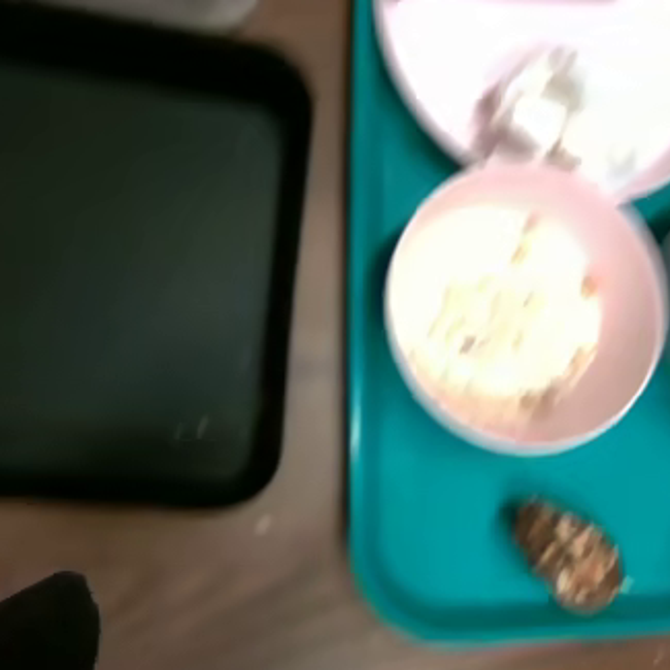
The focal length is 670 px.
> Left or right of the claw is the black tray at (7, 248)?
(a) right
(b) left
b
> Ignoring left-right and up-down, how far ahead of the fingers along the tool axis is the black tray at (7, 248)?
(a) 19 centimeters
(b) 32 centimeters
a
